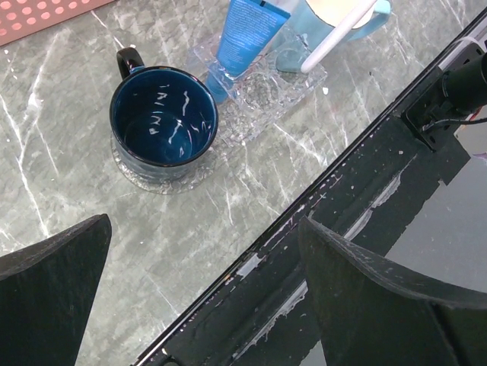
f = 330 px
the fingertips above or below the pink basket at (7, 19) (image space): below
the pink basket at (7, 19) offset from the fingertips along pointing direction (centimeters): 23
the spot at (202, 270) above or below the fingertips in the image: below
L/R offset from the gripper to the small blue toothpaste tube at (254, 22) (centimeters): 3 to the right
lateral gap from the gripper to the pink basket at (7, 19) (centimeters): 19 to the left
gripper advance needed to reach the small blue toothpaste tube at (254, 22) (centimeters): 18
